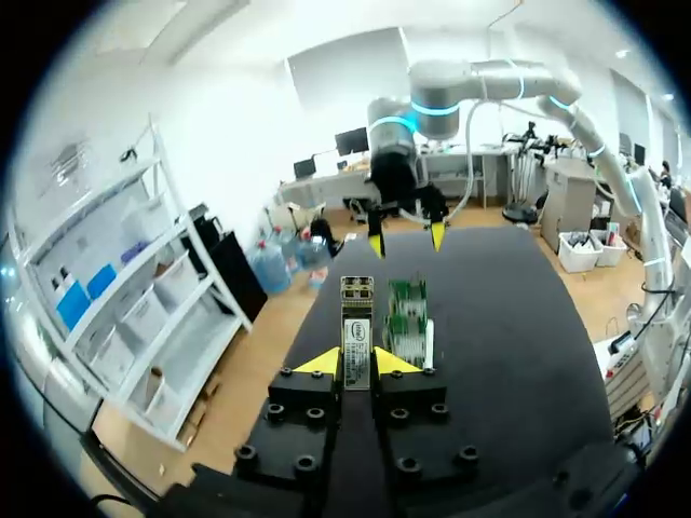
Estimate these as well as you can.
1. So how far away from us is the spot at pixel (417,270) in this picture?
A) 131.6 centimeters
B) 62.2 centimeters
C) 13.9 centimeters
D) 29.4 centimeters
B
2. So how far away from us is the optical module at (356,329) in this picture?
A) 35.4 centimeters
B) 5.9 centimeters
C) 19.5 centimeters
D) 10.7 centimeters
D
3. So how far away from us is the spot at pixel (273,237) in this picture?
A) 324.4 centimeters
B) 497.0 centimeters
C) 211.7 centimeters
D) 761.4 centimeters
C
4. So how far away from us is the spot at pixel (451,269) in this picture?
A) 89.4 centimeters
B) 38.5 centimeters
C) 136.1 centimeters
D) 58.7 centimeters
D
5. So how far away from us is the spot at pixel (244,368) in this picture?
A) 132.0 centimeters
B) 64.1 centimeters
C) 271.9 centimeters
A
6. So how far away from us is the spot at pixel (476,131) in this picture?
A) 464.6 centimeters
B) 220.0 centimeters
B
